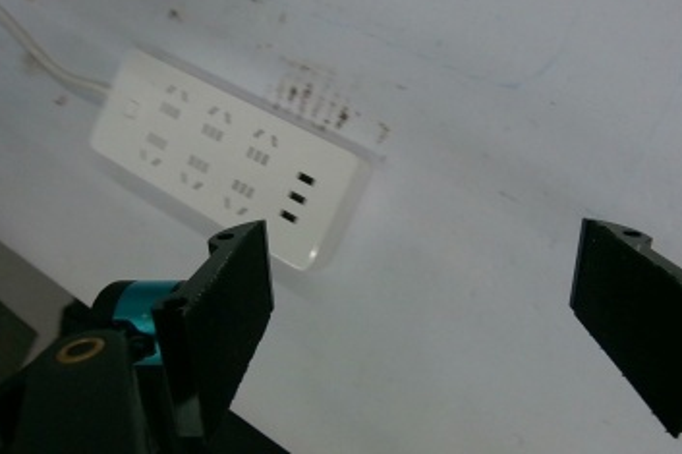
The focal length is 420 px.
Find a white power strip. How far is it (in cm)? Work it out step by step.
Pixel: (244, 165)
Edge pixels: (199, 210), (255, 106)
Apparent size = √((255 - 199)² + (210 - 106)²) = 118 px
Real size ≈ 8.4 cm
Distance from the camera = focal length × real size / apparent size = 420 × 8.4 / 118 = 29.9 cm
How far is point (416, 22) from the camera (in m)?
0.293
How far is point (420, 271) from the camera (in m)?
0.286
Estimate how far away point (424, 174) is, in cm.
28.8
